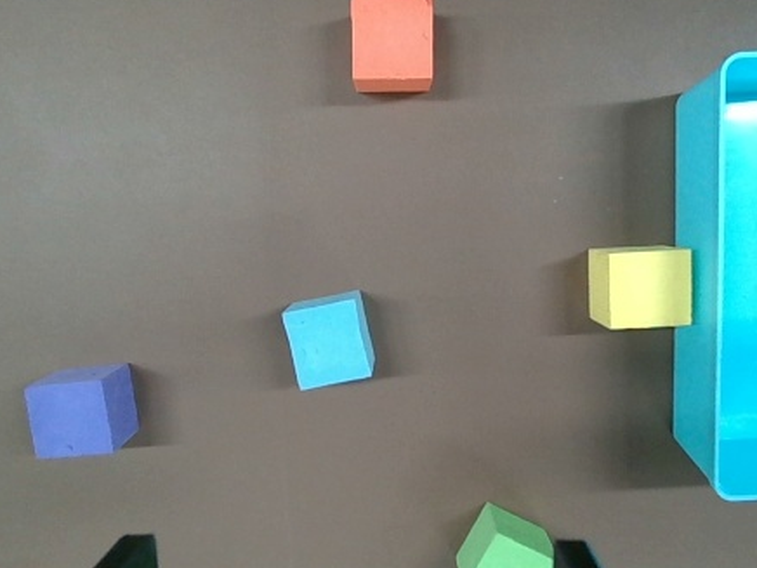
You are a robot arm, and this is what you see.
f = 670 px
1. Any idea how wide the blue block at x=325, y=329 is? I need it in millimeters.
about 60 millimeters
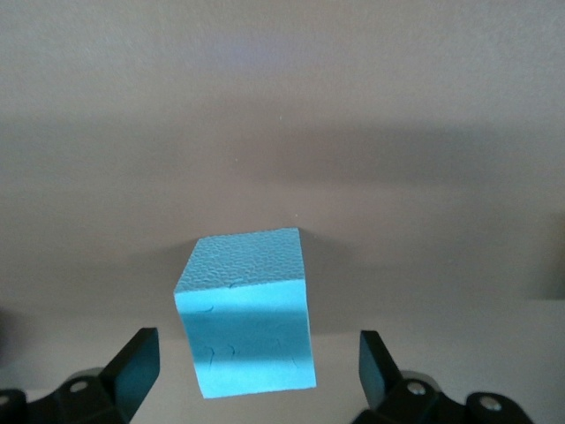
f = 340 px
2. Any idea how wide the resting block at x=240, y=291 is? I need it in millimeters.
about 55 millimeters
